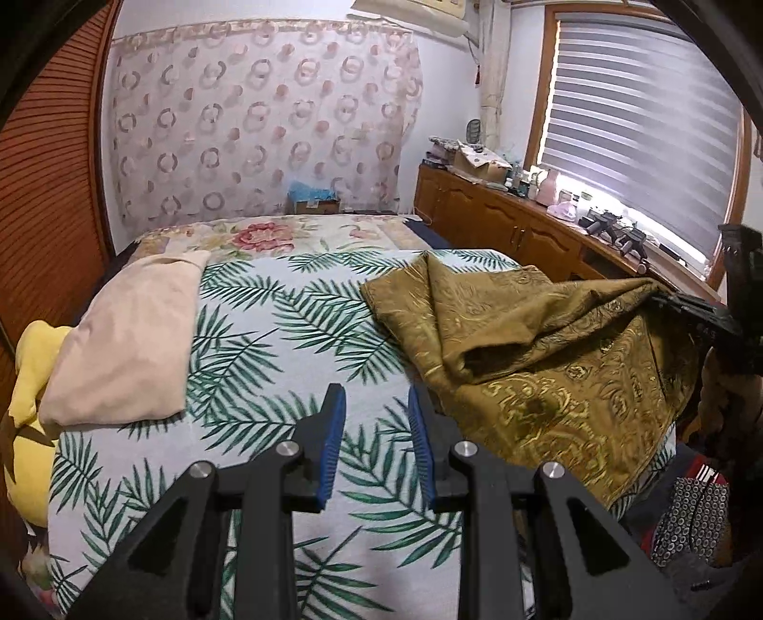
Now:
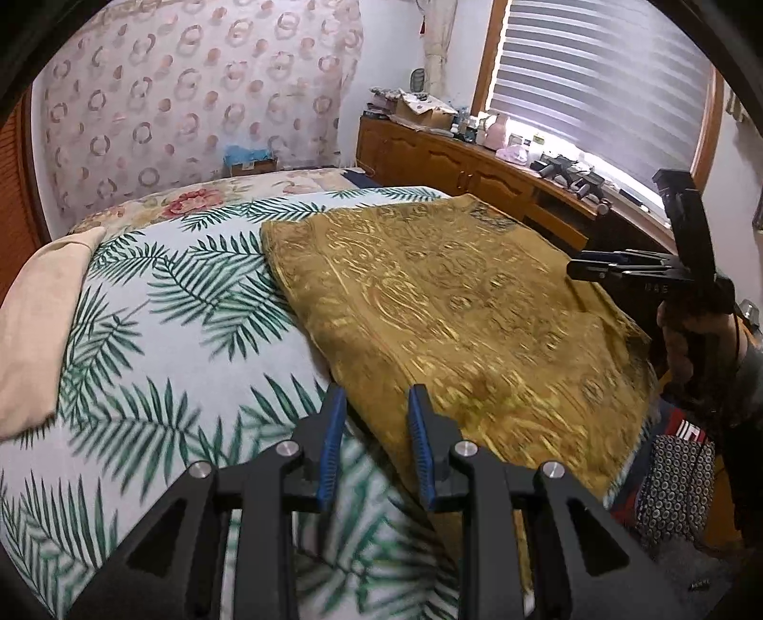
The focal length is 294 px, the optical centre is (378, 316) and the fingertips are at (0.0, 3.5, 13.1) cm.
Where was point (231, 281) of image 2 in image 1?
[352, 322]
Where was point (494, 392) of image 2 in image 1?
[545, 407]
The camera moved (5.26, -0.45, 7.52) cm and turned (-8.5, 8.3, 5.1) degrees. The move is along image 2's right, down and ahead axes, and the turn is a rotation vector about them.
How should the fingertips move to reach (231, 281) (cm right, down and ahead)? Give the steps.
In image 1: (352, 322)
Lens distortion: too large to triangulate
Depth ≈ 23.0 cm
Right of the camera ≈ -12.8 cm
Down from the camera ≈ -3.0 cm
Offset = (right, down, depth) − fingertips = (-12.8, -3.0, 23.0) − (0.0, 3.5, 13.1) = (-12.8, -6.5, 9.9) cm
If I closed now, would that point be between the fingertips? no
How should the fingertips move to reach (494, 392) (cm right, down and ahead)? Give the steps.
In image 1: (545, 407)
Lens distortion: too large to triangulate
Depth ≈ 14.4 cm
Right of the camera ≈ 6.2 cm
Down from the camera ≈ 4.1 cm
Offset = (right, down, depth) − fingertips = (6.2, 4.1, 14.4) − (0.0, 3.5, 13.1) = (6.2, 0.6, 1.3) cm
If I closed now, would that point be between the fingertips? no
